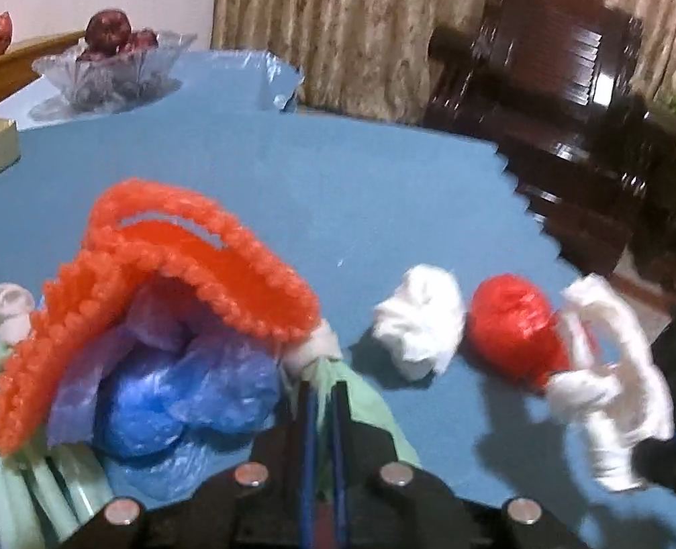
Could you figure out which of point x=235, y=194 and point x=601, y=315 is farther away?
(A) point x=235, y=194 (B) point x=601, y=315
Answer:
(A) point x=235, y=194
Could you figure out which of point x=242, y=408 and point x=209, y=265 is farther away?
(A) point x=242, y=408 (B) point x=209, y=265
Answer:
(A) point x=242, y=408
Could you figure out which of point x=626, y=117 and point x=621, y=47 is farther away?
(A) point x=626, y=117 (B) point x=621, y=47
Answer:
(B) point x=621, y=47
